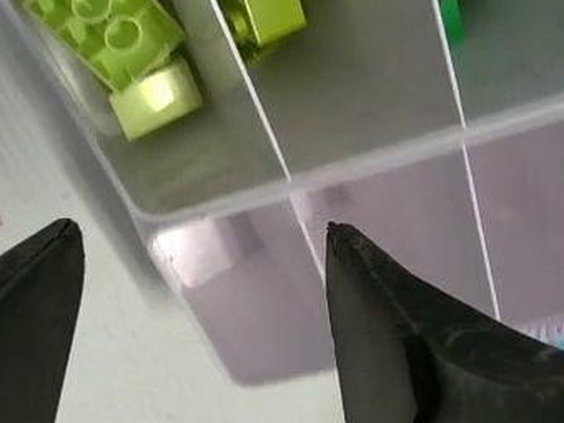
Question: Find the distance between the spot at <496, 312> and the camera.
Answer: 0.247 m

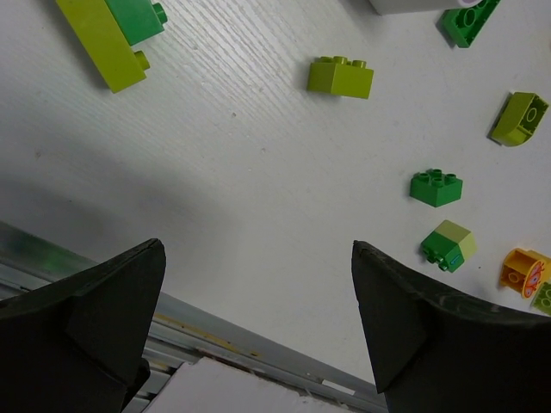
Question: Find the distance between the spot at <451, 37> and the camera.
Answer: 0.278 m

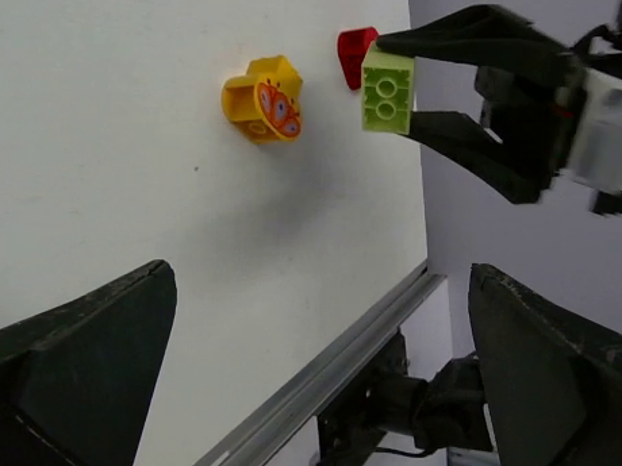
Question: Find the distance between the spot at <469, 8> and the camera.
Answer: 0.337 m

